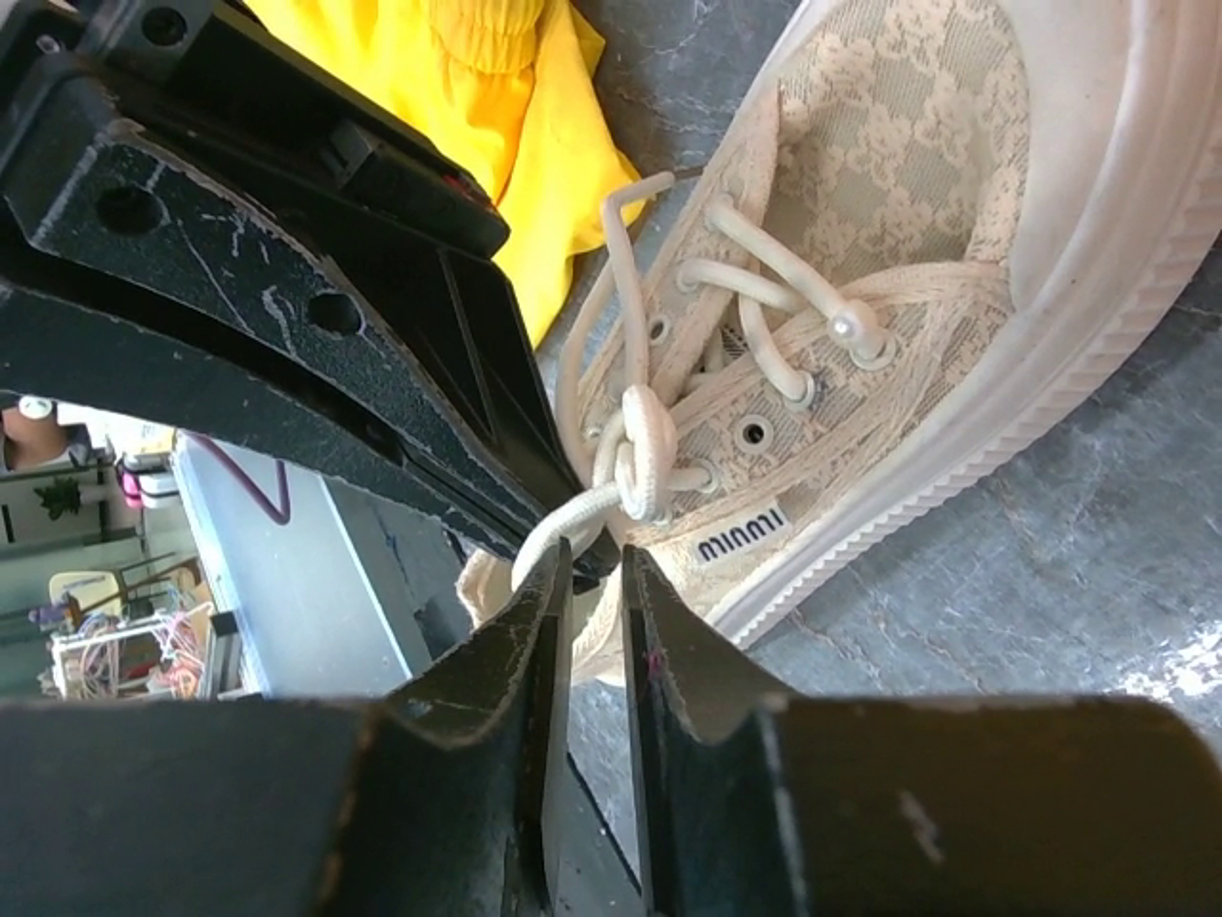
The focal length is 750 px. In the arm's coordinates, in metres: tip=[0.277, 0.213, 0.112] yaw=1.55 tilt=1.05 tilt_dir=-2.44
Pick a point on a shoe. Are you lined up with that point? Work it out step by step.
Shoe: pixel (957, 199)
Going straight down, the gripper lands at: (725, 531)
Error right in the picture ≈ 0.039 m
Error up in the picture ≈ 0.072 m
Picture right, in the arm's axes = (cos(yaw), sin(yaw)) = (cos(1.55), sin(1.55)) = (0.021, 1.000)
Picture up, in the arm's axes = (-sin(yaw), cos(yaw)) = (-1.000, 0.021)
Move = error right × picture right + error up × picture up = 0.039 × (0.021, 1.000) + 0.072 × (-1.000, 0.021) = (-0.071, 0.041) m
Target = tip + move = (0.277, 0.213) + (-0.071, 0.041) = (0.206, 0.254) m
Distance to move = √((-0.071)² + 0.041²) = 0.082 m
Lined up (within 0.02 m)? 0.082 ≥ 0.02, so no
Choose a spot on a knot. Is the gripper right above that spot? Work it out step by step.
Knot: pixel (646, 457)
Going straight down, the gripper lands at: (725, 531)
Error right in the picture ≈ 0.019 m, after correcting for the viewing angle (in raw pixels, the point is left of the landing spot)
Error up in the picture ≈ 0.024 m
Picture right, in the arm's axes = (cos(yaw), sin(yaw)) = (cos(1.55), sin(1.55)) = (0.021, 1.000)
Picture up, in the arm's axes = (-sin(yaw), cos(yaw)) = (-1.000, 0.021)
Move = error right × picture right + error up × picture up = 0.019 × (0.021, 1.000) + 0.024 × (-1.000, 0.021) = (-0.024, 0.020) m
Target = tip + move = (0.277, 0.213) + (-0.024, 0.020) = (0.253, 0.233) m
Distance to move = √((-0.024)² + 0.020²) = 0.031 m
Lined up (within 0.02 m)? 0.031 ≥ 0.02, so no
